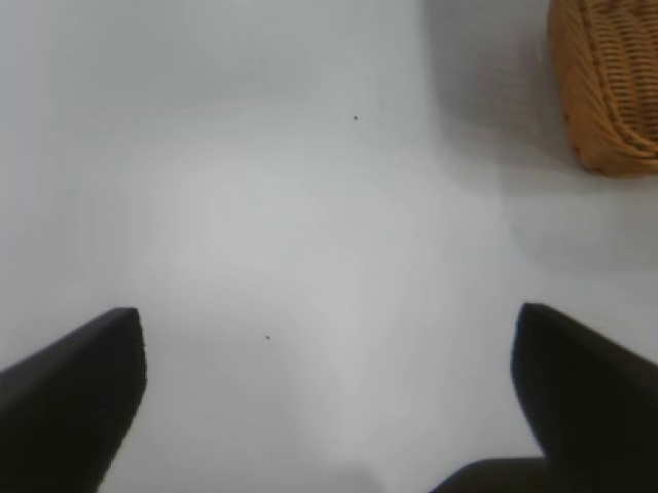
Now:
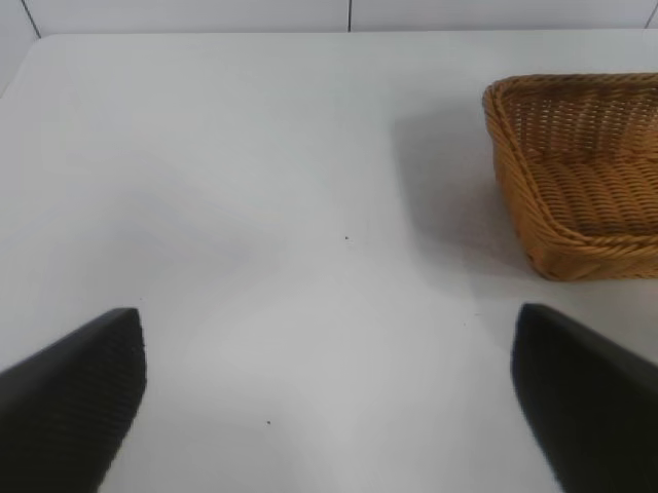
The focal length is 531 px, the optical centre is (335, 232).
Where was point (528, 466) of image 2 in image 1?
hidden
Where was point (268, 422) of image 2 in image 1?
[267, 337]
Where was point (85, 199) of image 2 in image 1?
[36, 55]
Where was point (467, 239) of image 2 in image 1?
[502, 119]
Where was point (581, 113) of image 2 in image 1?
out of view
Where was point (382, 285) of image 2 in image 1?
[397, 177]
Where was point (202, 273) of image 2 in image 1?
[185, 159]
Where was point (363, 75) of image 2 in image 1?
out of view
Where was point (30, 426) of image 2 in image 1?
on the gripper
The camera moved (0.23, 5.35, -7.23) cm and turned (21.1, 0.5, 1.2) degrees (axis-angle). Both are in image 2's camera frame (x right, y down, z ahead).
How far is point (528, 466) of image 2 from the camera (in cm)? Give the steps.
Same point in image 1: hidden, so can't triangulate
Depth by eye ≈ 34.2 cm
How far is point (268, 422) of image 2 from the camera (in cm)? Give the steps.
Same point in image 1: (267, 337)
Lens distortion: small
Corrected for the turn = (267, 337) rotated by (-21.1, -0.5, -1.2) degrees = (256, 570)
Disparity in y = 570 − 422 = 148 px
Pixels from centre = 570 − 232 = 338 px
Depth = (focal length × move down − pixels from centre × move ahead) ÷ disparity = (531 × 5.35 − 338 × (-7.23)) ÷ 148 = (2840.85 − (-2443.74)) ÷ 148 = 5284.59 ÷ 148 = 35.7 cm
